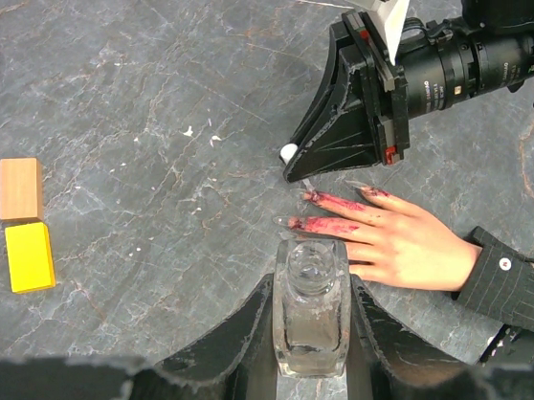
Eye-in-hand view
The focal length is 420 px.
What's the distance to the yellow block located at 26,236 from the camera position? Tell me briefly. In this image, the depth of the yellow block located at 26,236 is roughly 12.2 inches.
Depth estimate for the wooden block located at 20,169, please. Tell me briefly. The depth of the wooden block located at 20,169 is 12.6 inches.
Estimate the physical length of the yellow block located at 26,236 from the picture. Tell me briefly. The actual length of the yellow block located at 26,236 is close to 2.0 inches.
